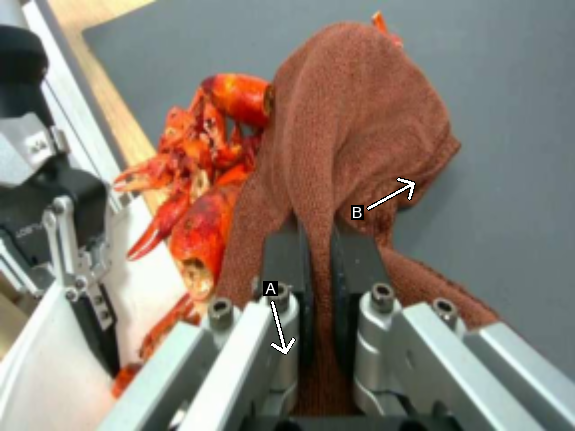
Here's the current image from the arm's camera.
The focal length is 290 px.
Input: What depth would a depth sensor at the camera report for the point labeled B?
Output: 16.7 centimeters
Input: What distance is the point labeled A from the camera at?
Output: 8.5 centimeters
